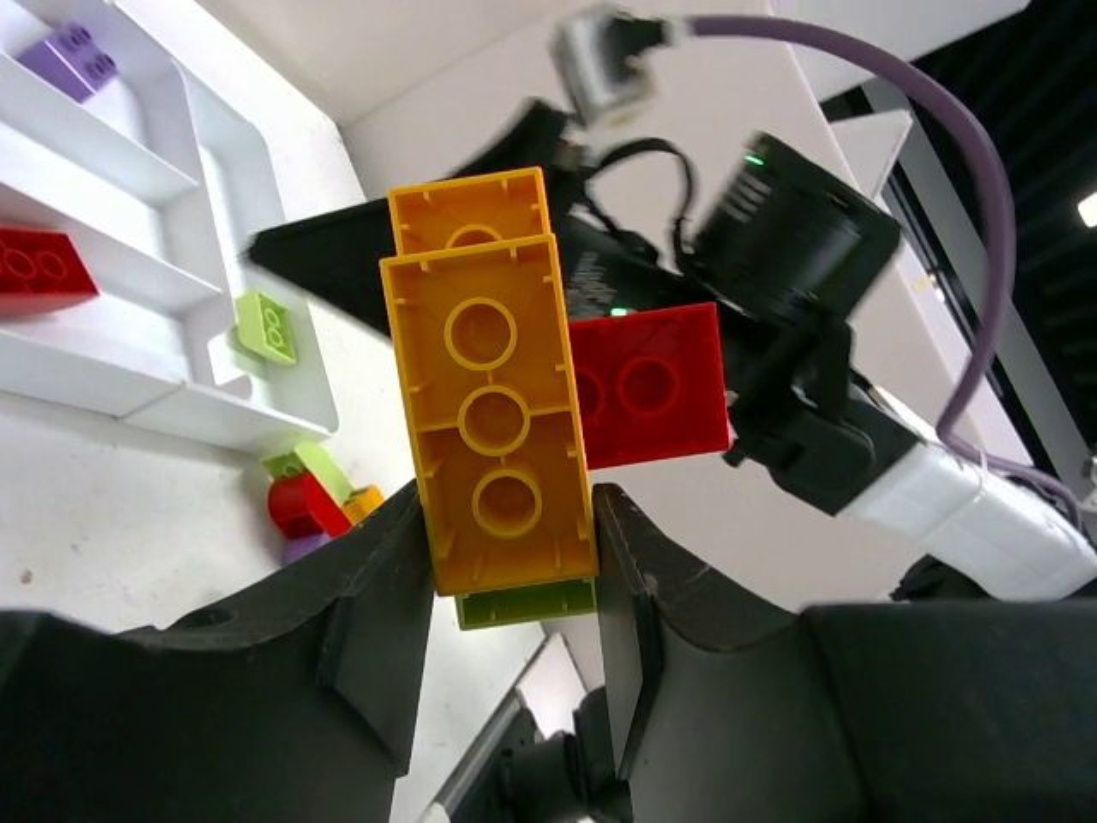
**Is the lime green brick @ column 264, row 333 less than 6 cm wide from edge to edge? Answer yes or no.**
yes

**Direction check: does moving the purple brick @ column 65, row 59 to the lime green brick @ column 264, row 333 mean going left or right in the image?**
right

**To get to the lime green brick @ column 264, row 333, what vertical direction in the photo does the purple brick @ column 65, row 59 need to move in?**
down

